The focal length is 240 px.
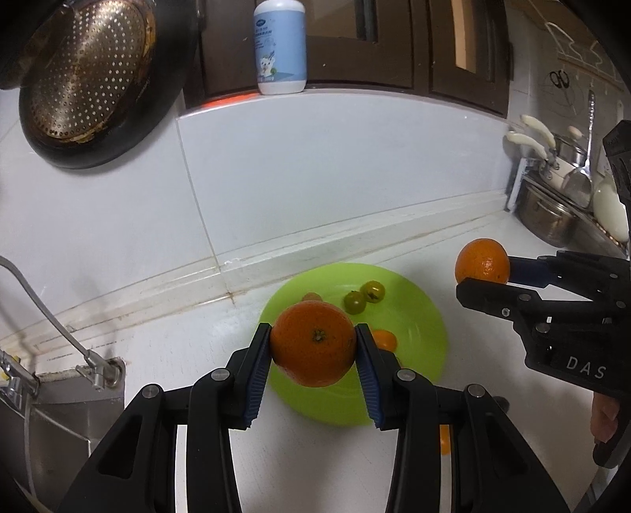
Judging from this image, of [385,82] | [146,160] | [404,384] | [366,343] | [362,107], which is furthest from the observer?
[385,82]

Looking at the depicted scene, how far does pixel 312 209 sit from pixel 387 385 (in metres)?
0.271

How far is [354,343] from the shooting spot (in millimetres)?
106

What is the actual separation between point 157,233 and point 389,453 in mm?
346

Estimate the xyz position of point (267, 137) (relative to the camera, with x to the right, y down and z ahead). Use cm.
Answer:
(-4.9, -14.3, 23.7)

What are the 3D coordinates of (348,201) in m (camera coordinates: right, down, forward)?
(0.051, -0.092, 0.333)

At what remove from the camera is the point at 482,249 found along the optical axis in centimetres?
11.9

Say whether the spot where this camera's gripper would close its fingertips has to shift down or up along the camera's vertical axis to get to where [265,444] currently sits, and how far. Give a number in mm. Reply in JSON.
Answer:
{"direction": "down", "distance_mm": 134}

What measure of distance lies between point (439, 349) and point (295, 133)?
0.955 ft

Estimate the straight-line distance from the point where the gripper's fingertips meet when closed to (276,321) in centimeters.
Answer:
2.6

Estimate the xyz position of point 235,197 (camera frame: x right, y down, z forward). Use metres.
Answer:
(-0.090, -0.081, 0.267)

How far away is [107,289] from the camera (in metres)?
0.254

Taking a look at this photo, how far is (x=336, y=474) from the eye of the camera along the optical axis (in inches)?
6.18

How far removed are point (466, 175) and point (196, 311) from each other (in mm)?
542

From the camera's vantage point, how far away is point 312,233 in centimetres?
34.1

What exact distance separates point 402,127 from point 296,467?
42.3 cm

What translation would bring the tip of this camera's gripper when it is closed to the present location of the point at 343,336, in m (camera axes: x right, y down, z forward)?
(0.014, -0.005, -0.029)

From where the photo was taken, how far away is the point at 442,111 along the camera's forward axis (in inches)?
11.25

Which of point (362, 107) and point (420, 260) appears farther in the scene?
point (420, 260)

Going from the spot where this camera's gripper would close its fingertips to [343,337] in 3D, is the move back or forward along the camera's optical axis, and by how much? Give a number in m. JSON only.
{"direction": "back", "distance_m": 0.029}

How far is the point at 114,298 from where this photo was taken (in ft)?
0.862

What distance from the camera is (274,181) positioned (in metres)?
0.274

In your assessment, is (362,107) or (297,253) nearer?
(362,107)

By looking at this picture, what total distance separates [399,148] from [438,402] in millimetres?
334

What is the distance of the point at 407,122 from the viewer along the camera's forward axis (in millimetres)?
282

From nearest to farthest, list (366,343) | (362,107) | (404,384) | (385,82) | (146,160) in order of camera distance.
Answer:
(404,384) < (366,343) < (146,160) < (362,107) < (385,82)

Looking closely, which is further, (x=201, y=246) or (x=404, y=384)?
(x=201, y=246)
